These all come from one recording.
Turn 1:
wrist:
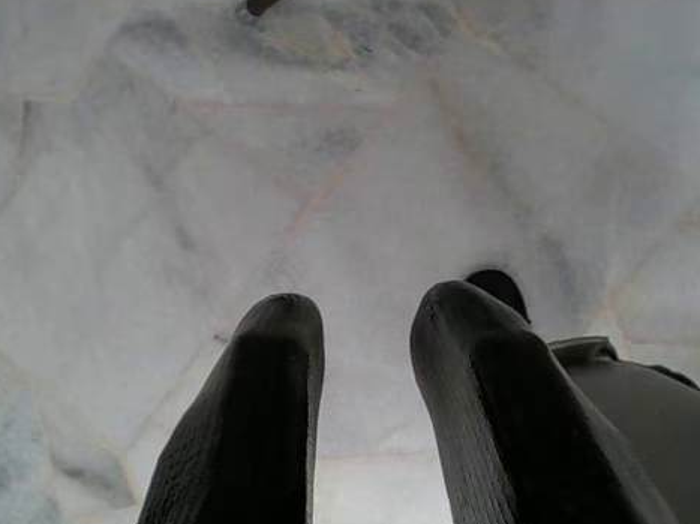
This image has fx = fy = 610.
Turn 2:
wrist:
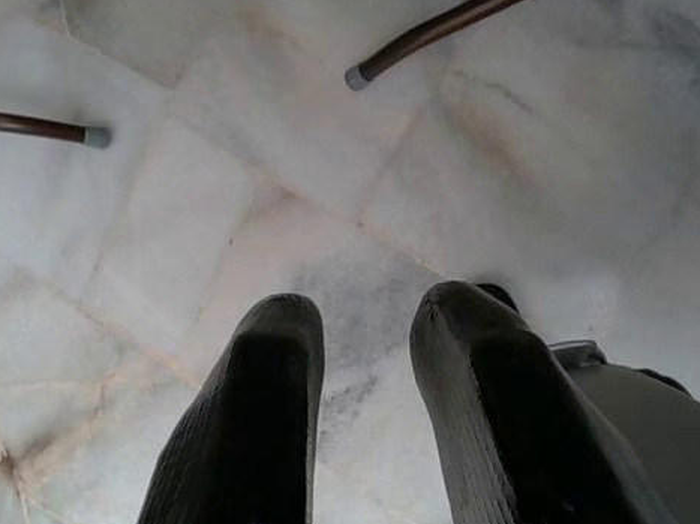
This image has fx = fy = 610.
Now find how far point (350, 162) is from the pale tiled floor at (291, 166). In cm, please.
~6.9 cm
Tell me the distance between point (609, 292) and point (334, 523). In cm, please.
Around 39.0 cm, point to point.
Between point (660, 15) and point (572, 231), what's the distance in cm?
About 24.8 cm, straight-line.
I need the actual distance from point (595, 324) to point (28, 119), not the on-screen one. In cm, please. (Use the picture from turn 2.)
They're about 68.4 cm apart.
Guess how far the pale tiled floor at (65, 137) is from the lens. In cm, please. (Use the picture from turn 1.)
Depth: 74.3 cm.
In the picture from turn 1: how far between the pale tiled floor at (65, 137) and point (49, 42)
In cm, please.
Best guess: 12.5 cm.
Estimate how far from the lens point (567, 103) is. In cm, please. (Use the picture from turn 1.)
That's 65.2 cm.
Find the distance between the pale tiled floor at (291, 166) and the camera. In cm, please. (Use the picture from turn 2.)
I'd estimate 71.2 cm.
